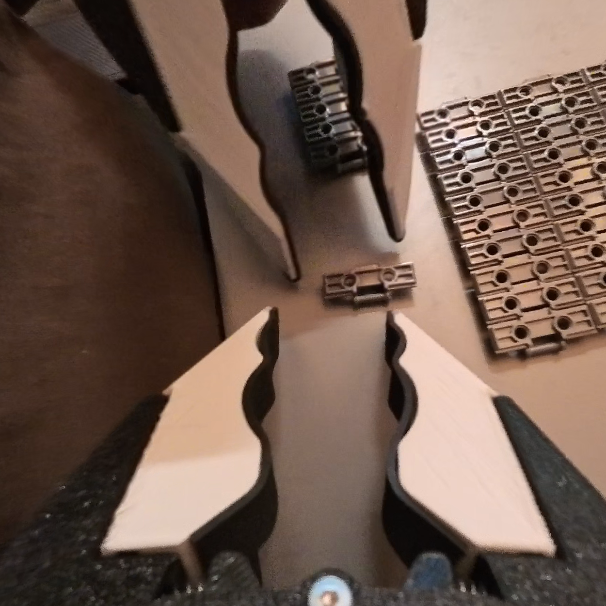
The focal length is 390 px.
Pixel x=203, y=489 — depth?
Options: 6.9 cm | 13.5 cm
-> 6.9 cm
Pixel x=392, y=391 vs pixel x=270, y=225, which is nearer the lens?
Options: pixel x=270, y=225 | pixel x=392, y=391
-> pixel x=392, y=391
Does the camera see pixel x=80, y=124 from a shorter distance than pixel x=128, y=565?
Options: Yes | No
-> No
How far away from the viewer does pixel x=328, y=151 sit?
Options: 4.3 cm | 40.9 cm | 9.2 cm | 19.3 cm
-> 19.3 cm
